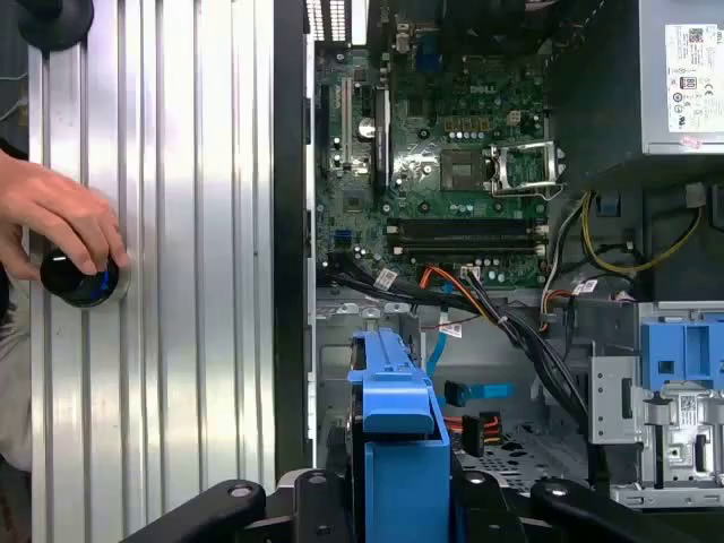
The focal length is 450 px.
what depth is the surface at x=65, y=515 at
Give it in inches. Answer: Roughly 18.3 inches.
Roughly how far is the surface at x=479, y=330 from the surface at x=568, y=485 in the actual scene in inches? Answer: It comes to 14.7 inches.
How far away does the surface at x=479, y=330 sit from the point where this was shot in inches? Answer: I'd estimate 18.7 inches.
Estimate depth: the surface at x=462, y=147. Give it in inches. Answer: The camera is 18.1 inches from the surface at x=462, y=147.
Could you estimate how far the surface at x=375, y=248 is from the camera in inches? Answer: That's 17.9 inches.
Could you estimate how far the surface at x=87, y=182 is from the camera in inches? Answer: About 18.6 inches.
